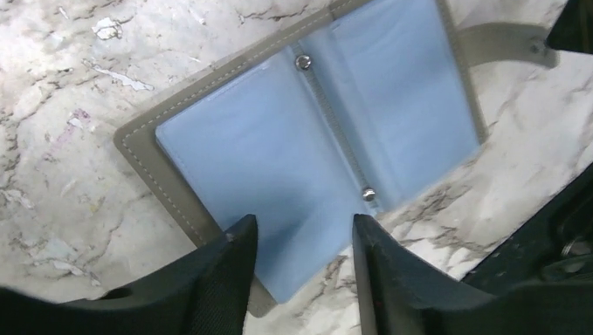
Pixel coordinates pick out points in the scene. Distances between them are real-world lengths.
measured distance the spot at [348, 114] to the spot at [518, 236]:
16.9 centimeters
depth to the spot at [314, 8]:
16.3 centimeters
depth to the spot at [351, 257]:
20.1 centimeters
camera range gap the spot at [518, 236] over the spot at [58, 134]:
10.9 centimeters
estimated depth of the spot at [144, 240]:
15.9 centimeters
